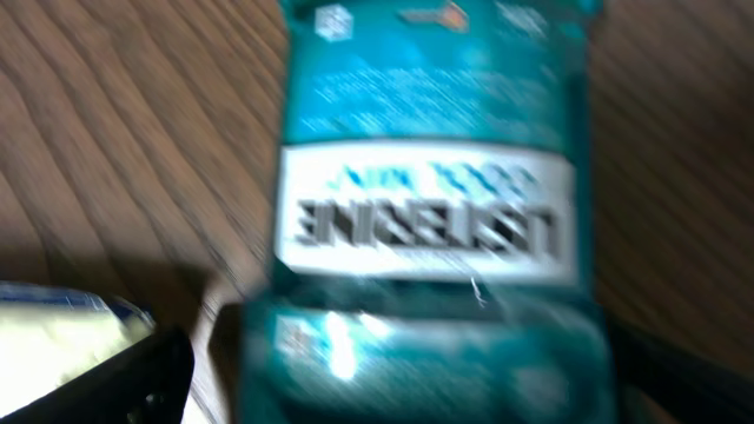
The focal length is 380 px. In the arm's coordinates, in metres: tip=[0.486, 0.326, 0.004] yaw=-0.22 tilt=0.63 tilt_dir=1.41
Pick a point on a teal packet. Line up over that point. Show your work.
Teal packet: pixel (425, 319)
Spot straight below the gripper: (372, 350)
Offset right in the picture ≈ 0.011 m
Offset up in the picture ≈ 0.010 m
Picture right, in the arm's axes = (cos(yaw), sin(yaw)) = (cos(-0.22), sin(-0.22)) = (0.976, -0.218)
Picture up, in the arm's axes = (-sin(yaw), cos(yaw)) = (0.218, 0.976)
Move = offset right * picture right + offset up * picture up = 0.011 * (0.976, -0.218) + 0.010 * (0.218, 0.976) = (0.013, 0.007) m
Goal = tip + move = (0.486, 0.326) + (0.013, 0.007) = (0.499, 0.333) m
Length of the move = sqrt(0.013^2 + 0.007^2) = 0.015 m
Lined up before moving (within 0.02 m)? 0.015 < 0.02, so yes
